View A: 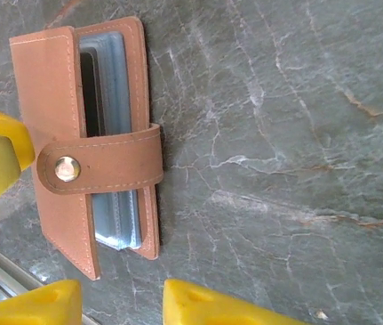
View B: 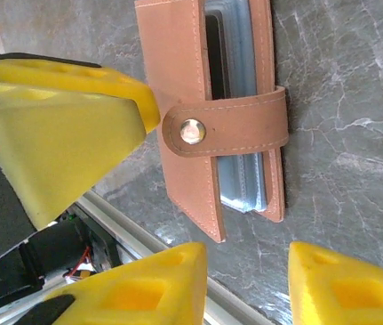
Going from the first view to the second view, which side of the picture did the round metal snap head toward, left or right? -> right
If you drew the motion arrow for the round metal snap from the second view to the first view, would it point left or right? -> left
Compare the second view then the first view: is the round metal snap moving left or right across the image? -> left
